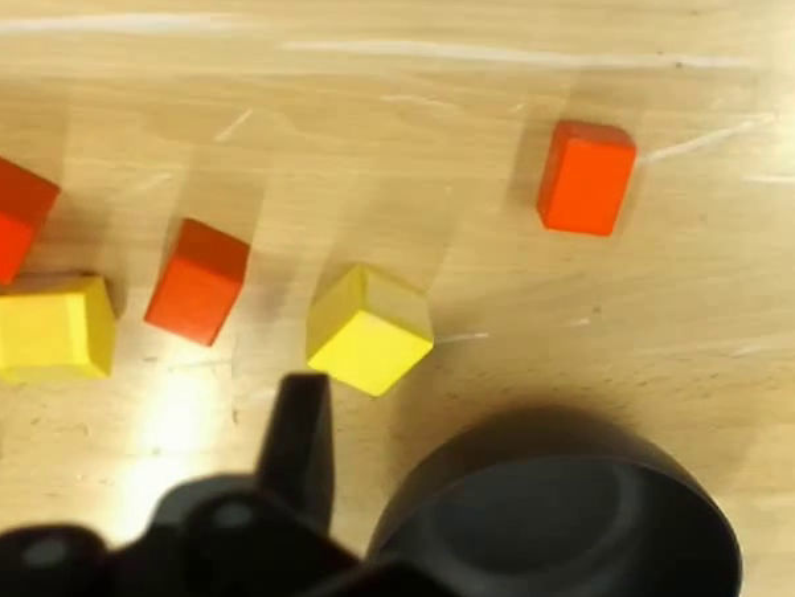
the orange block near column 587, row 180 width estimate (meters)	0.033
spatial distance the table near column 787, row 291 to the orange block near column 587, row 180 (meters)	0.118
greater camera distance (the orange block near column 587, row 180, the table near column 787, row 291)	table
